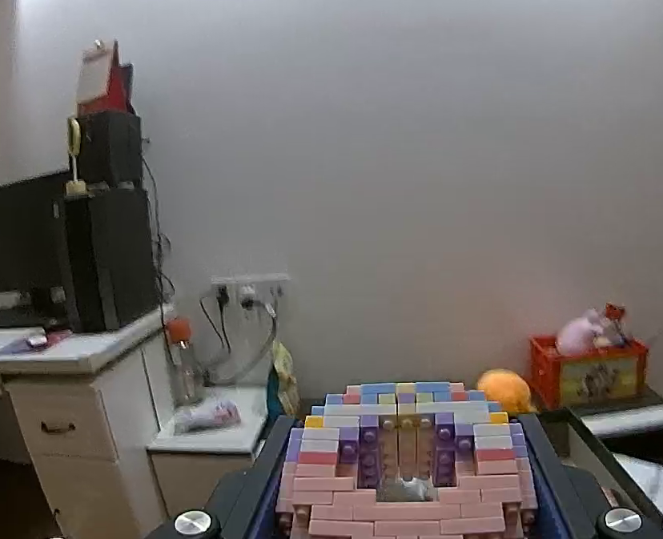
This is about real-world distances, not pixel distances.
distance between the spot at pixel x=643, y=50 and the spot at pixel x=428, y=114: 2.5 feet
the spot at pixel x=587, y=292 depth: 4.6 feet
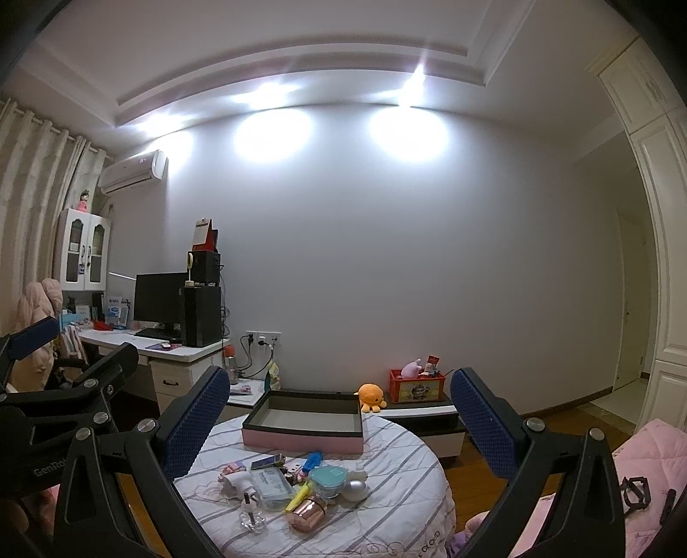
distance between the spot at pixel x=339, y=506 and the spot at pixel x=453, y=83: 7.4 feet
the spot at pixel x=411, y=327 depth: 5.5 feet
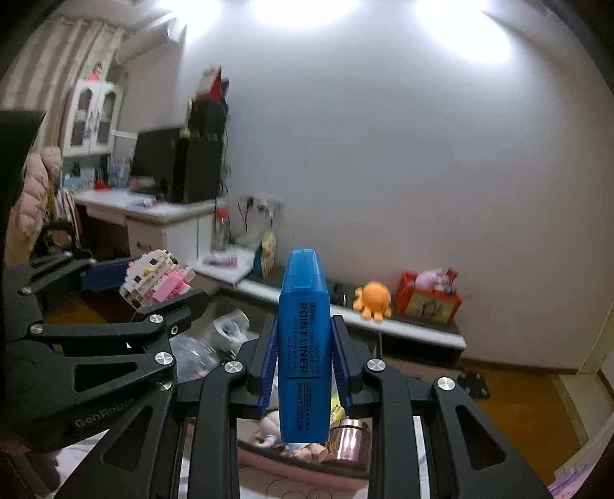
distance between the spot at pixel x=154, y=106 and the spot at pixel x=202, y=299: 6.6 feet
the spot at pixel x=172, y=357 depth: 0.2 feet
